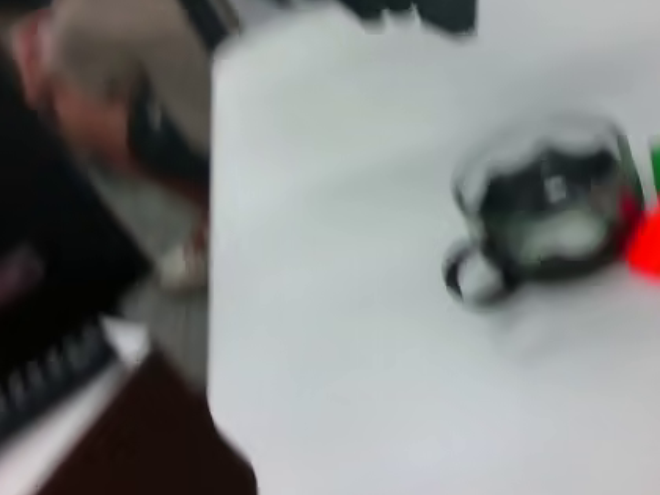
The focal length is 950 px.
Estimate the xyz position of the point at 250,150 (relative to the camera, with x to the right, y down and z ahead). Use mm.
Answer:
(-53, -65, 632)

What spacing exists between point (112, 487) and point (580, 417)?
0.540 meters

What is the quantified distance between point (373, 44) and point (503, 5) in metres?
0.095

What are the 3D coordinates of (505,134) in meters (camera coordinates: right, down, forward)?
(0.096, -0.062, 0.518)

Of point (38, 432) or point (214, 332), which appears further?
point (38, 432)

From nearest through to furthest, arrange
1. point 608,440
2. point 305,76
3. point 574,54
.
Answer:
point 608,440 → point 574,54 → point 305,76

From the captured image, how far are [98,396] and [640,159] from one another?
528 mm

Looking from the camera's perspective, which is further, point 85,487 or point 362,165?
point 85,487

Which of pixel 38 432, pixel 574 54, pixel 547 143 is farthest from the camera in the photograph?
pixel 38 432

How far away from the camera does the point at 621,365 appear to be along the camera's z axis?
1.232 ft

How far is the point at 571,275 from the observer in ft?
1.331

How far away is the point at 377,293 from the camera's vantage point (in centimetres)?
46.8

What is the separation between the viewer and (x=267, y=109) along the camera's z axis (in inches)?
26.16

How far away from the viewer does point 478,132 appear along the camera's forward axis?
21.06 inches

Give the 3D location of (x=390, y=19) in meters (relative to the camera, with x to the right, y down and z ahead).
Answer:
(0.044, -0.165, 0.689)

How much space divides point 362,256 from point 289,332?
0.056 metres

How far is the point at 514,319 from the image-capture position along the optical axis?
0.417 metres

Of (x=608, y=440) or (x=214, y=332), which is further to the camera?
(x=214, y=332)

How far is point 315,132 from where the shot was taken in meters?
0.612

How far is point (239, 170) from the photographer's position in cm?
61.6

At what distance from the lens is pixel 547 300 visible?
0.417 metres

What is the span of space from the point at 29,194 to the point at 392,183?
330mm

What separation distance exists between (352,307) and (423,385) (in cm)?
7.2
